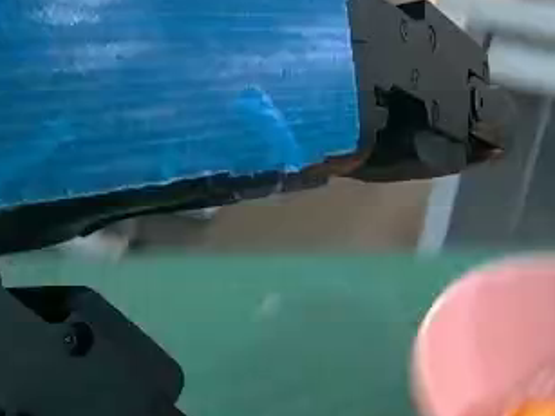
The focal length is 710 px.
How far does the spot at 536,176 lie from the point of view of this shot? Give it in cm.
About 141.4 cm from the camera.
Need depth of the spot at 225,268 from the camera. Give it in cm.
It's 49.3 cm away.
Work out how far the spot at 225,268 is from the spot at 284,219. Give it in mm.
1387 mm
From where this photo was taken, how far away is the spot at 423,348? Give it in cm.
Looks like 29.3 cm.
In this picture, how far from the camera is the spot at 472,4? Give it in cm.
105.3 cm, roughly.
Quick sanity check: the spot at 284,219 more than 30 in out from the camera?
yes
